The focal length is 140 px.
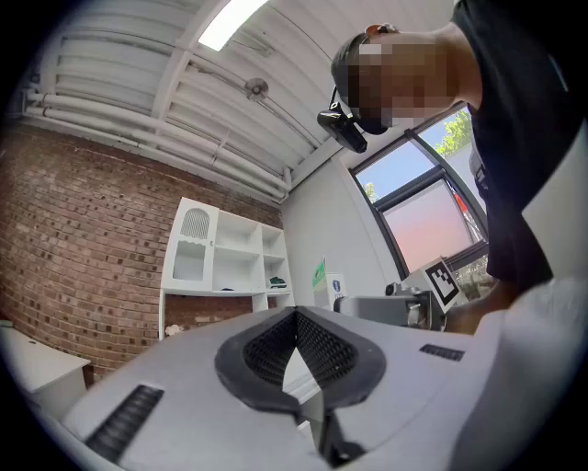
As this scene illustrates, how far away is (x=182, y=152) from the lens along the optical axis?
109.5 centimetres

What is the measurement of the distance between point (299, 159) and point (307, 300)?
1.986 metres

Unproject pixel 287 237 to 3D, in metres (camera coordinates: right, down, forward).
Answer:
(-0.156, 0.039, 1.987)

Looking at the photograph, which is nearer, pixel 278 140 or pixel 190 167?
pixel 190 167

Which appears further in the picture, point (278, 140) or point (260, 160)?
point (260, 160)

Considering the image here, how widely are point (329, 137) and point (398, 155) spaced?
98.3 centimetres

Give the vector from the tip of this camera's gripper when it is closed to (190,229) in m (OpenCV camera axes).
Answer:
(-0.784, -0.094, 0.750)

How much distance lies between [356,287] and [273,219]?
1494mm

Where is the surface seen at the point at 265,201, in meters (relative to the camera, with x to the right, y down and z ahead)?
(-0.508, -0.543, 2.141)

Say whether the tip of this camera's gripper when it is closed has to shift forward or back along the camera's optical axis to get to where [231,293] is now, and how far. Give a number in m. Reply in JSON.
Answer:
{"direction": "forward", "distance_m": 0.843}

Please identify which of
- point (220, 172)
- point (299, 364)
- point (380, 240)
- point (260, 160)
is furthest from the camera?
point (260, 160)

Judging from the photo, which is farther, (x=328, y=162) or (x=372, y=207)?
(x=328, y=162)

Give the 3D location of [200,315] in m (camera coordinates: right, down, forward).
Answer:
(-0.782, 0.652, 0.892)

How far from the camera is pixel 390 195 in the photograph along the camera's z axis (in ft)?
4.601

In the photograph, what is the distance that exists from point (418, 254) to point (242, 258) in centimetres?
174.6

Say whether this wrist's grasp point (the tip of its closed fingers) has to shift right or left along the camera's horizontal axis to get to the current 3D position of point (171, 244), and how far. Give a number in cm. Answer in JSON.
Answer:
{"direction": "left", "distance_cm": 82.2}

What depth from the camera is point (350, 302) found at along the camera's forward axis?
0.119 meters

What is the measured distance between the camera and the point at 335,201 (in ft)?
5.259

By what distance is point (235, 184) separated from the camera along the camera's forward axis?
1664 millimetres

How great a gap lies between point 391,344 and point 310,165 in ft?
6.952

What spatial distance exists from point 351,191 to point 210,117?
1880 mm

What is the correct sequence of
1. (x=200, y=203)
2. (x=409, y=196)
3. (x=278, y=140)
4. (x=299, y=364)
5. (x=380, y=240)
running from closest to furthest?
1. (x=299, y=364)
2. (x=200, y=203)
3. (x=380, y=240)
4. (x=409, y=196)
5. (x=278, y=140)

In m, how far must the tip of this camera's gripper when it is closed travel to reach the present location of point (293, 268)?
1.672

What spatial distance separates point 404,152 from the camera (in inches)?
55.28

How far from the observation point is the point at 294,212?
6.689 ft

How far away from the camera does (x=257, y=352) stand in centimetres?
6.1

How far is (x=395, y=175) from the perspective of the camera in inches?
57.06
